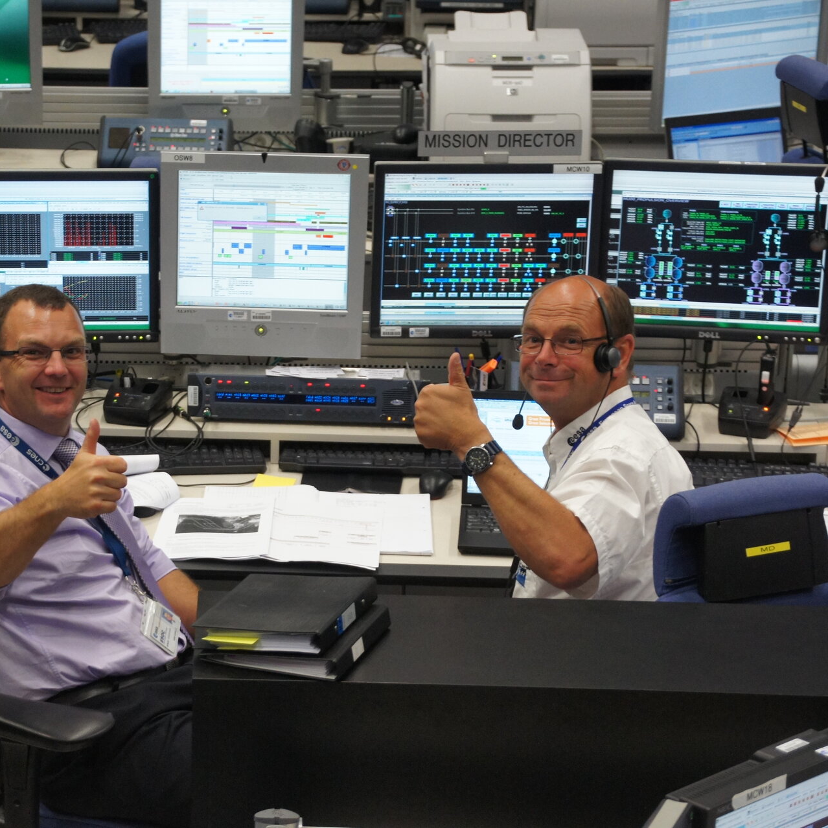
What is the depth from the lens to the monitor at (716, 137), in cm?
815.2
